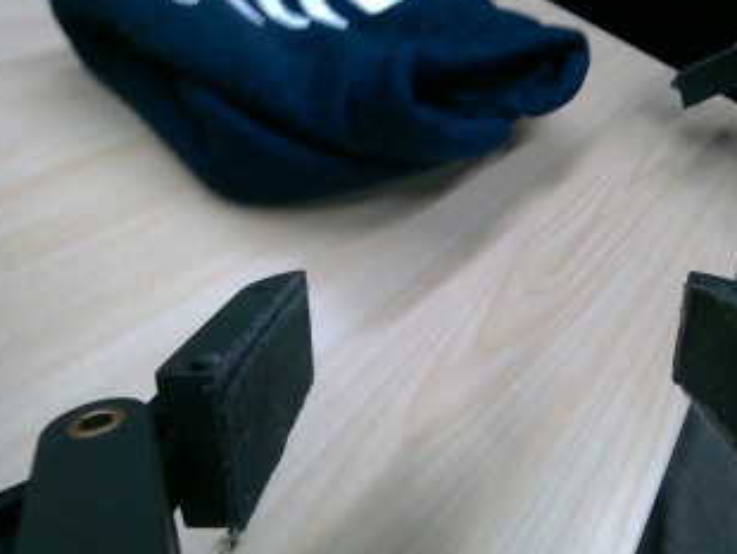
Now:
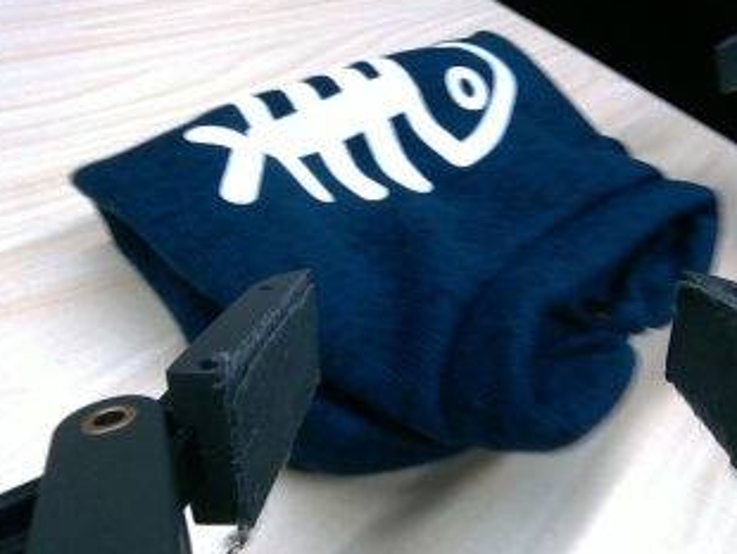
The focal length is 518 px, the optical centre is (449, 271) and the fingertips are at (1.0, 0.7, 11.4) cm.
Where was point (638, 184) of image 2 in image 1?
[517, 25]
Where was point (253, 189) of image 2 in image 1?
out of view
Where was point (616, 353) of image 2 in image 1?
[492, 122]
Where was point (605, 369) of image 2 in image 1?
[481, 131]
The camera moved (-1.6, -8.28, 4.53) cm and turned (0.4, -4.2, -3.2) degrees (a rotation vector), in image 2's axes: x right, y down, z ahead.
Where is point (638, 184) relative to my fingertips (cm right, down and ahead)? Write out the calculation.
In image 1: (517, 25)
Lens distortion: small
Without the rotation = (517, 25) rotated by (-0.4, 4.2, 3.2) degrees = (570, 31)
Disparity in y = 31 - 184 = -153 px
Pixels from centre = 31 - 271 = -240 px
Depth = (focal length × move down - pixels from centre × move ahead) / disparity = (518 × (-8.28) - (-240) × 4.53) / (-153) = (-4289.04 - (-1087.2)) / (-153) = -3201.84 / (-153) = 20.9 cm
Right of the camera = (x - centre x) × depth / focal length = (638 - 449) × 20.9 / 518 = 7.6 cm
Down from the camera = (y - centre y) × depth / focal length = (184 - 271) × 20.9 / 518 = -3.5 cm
From the fingertips = (right, down, depth) - fingertips = (7.6, -3.5, 20.9) - (1.0, 0.7, 11.4) = (6.6, -4.2, 9.5) cm
Between the fingers? no
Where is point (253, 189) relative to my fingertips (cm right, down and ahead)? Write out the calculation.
In image 1: out of view, so can't triangulate
Depth by eye ≈ 15.7 cm
Right of the camera = (x - centre x) × depth / focal length = (253 - 449) × 15.7 / 518 = -5.9 cm
Down from the camera = (y - centre y) × depth / focal length = (189 - 271) × 15.7 / 518 = -2.5 cm
From the fingertips = (right, down, depth) - fingertips = (-5.9, -2.5, 15.7) - (1.0, 0.7, 11.4) = (-6.9, -3.2, 4.3) cm
Between the fingers? no
